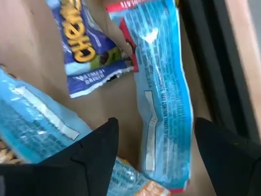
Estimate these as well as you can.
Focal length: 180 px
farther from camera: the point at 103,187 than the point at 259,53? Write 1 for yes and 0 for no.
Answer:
0
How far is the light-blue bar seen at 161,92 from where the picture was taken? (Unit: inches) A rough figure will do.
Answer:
4
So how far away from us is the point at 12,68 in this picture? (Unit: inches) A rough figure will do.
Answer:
5
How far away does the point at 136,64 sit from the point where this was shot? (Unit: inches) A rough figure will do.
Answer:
4
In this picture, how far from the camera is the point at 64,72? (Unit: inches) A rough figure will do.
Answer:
5
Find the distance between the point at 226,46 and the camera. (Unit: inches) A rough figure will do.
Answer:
4
